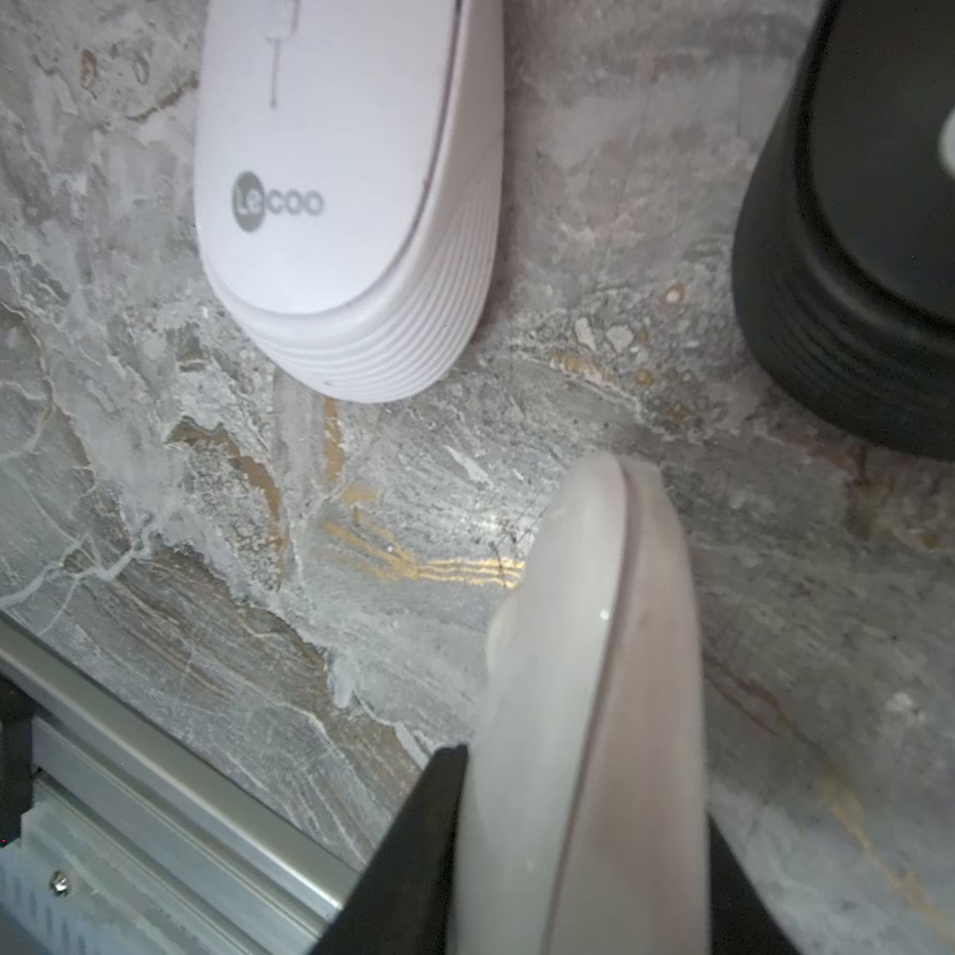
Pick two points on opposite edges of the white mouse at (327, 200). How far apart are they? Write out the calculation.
Actual size ≈ 5.7 cm
Edges: (195, 200), (499, 200)
Apparent size = 499 - 195 = 304 px
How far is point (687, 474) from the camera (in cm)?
10.5
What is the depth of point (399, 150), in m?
0.087
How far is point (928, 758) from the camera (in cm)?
9.8
